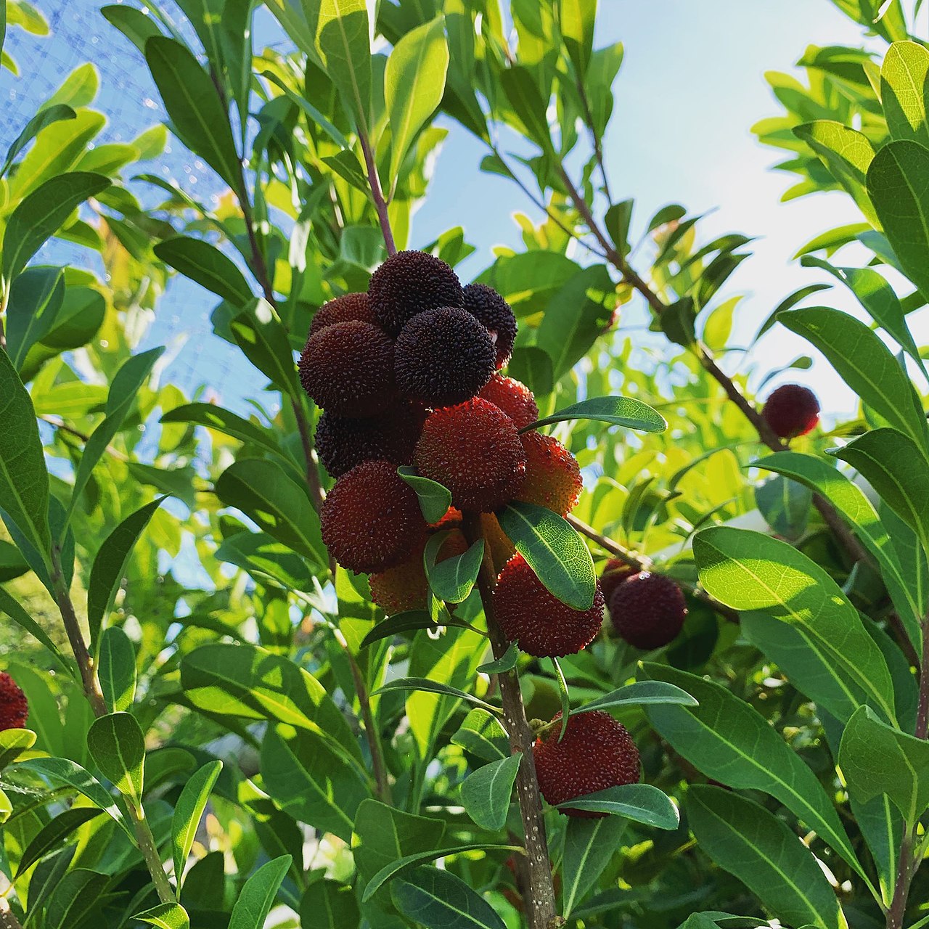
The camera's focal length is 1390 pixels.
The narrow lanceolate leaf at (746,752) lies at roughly 35.3 centimeters from the camera.
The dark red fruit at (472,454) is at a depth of 31.2 centimeters.
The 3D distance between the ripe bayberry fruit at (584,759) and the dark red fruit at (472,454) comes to 7.8 centimeters.
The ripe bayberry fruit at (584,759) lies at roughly 32.7 centimeters from the camera.
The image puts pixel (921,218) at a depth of 34.9 centimeters.
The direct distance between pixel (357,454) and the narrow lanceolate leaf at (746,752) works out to 12.4 centimeters.
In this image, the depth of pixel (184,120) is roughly 46.2 centimeters.
